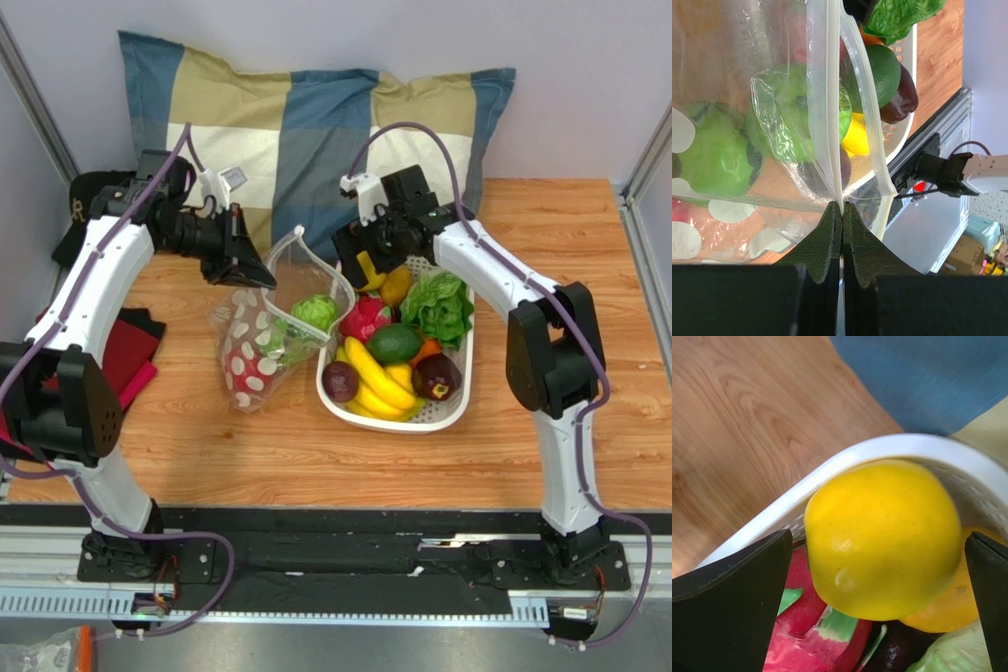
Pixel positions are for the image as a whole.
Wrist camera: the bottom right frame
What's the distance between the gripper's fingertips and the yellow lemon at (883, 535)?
3.6 cm

